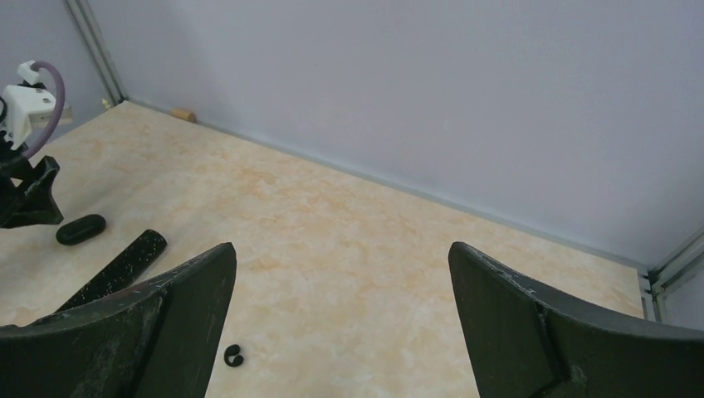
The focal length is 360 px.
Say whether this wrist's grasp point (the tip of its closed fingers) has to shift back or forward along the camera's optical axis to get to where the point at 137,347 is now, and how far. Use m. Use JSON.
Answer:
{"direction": "back", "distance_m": 0.070}

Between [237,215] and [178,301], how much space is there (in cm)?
54.3

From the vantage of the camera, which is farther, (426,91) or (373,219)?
(373,219)

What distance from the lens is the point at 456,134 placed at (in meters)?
0.594

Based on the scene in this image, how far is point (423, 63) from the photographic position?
541mm

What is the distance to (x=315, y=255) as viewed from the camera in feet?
1.857

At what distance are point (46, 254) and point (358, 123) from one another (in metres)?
0.541

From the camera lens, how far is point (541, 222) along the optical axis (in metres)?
0.629

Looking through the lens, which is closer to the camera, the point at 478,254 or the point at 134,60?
the point at 478,254

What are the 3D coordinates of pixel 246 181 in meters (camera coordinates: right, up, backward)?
(-0.200, 0.038, -0.678)

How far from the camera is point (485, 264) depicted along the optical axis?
114 millimetres

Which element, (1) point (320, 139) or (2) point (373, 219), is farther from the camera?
(1) point (320, 139)

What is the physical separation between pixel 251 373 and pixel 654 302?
0.612 metres

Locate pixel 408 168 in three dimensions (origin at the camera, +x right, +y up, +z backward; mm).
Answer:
(105, 62, -679)

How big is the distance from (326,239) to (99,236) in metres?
0.364

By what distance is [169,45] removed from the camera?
72.6 centimetres

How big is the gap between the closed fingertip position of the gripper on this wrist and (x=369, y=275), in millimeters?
407

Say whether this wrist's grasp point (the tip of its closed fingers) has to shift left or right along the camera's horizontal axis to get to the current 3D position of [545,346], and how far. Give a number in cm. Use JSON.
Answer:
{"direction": "right", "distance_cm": 4.6}

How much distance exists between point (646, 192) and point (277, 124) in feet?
2.121

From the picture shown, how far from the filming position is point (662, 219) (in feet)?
1.777

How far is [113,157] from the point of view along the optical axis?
71.0cm

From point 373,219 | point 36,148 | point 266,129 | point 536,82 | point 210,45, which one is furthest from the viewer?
point 266,129

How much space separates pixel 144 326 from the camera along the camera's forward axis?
81mm

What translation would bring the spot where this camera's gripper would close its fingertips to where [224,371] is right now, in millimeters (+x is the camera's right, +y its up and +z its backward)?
(-153, -188, -288)

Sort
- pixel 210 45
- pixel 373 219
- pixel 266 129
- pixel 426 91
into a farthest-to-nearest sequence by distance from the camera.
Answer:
pixel 266 129 > pixel 210 45 > pixel 373 219 > pixel 426 91

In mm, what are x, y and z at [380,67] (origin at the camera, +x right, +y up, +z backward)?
(45, 214, -573)

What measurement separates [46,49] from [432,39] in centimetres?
78.0
